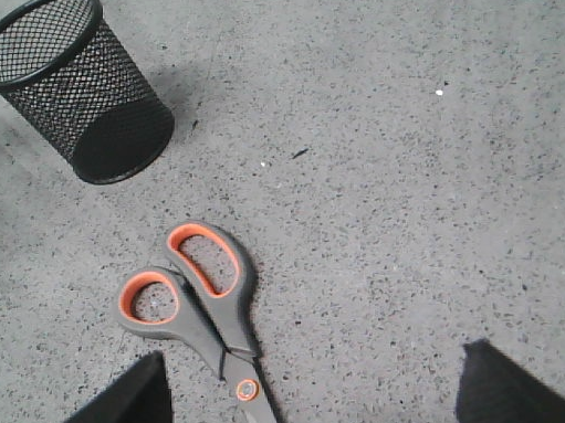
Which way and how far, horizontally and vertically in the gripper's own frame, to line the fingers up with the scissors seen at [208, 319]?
left 5.8 centimeters / down 7.3 centimeters
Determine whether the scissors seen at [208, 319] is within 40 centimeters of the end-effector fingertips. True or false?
true
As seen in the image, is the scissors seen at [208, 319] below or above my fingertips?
above
